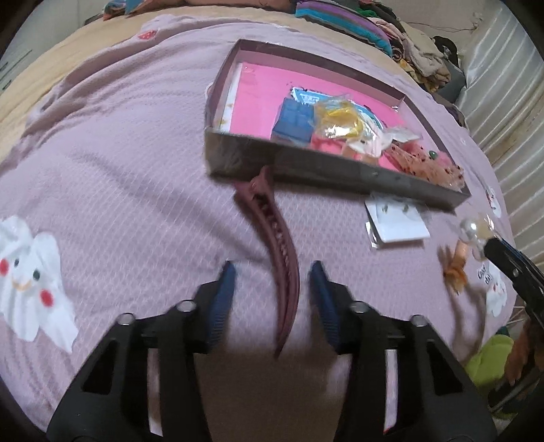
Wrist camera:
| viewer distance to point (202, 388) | 0.079 metres |
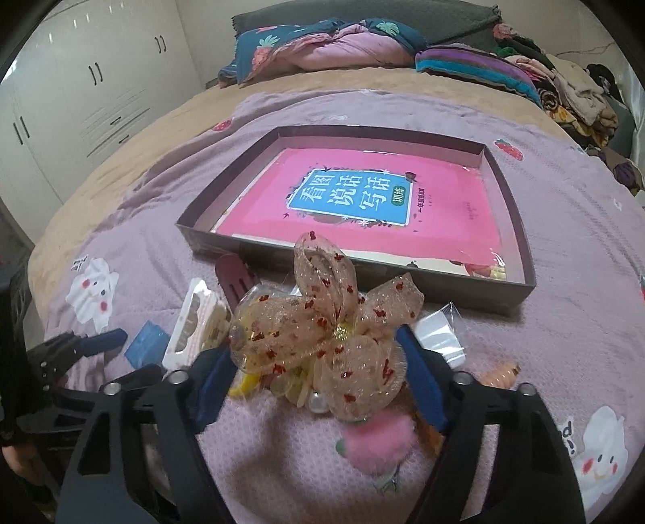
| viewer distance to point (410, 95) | 0.464 metres |
